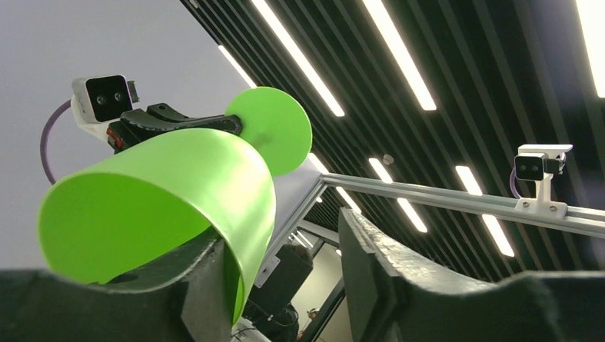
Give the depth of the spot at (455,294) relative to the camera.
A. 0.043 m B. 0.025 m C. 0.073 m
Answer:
A
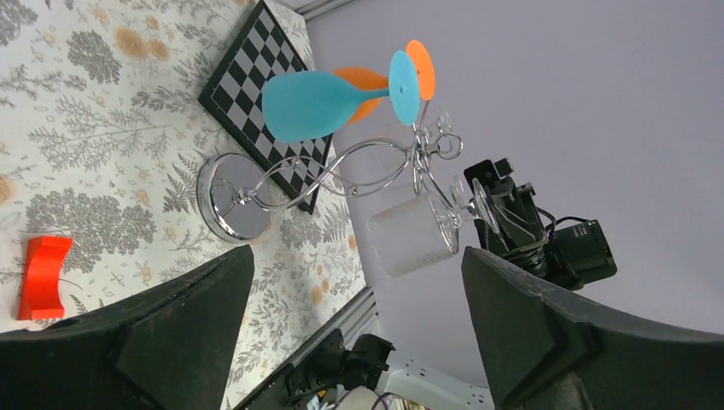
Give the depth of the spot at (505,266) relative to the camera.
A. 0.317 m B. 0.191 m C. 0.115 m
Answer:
C
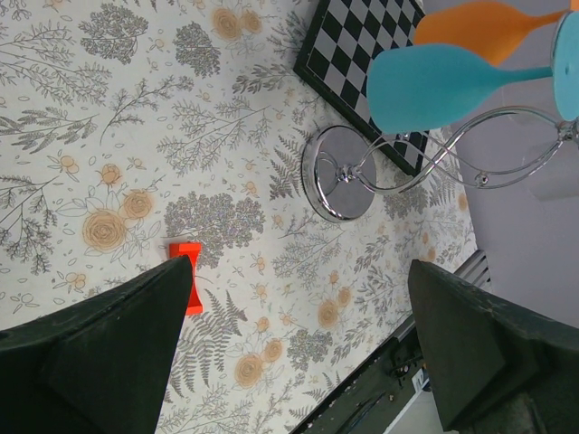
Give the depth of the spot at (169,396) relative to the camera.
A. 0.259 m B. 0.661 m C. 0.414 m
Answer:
C
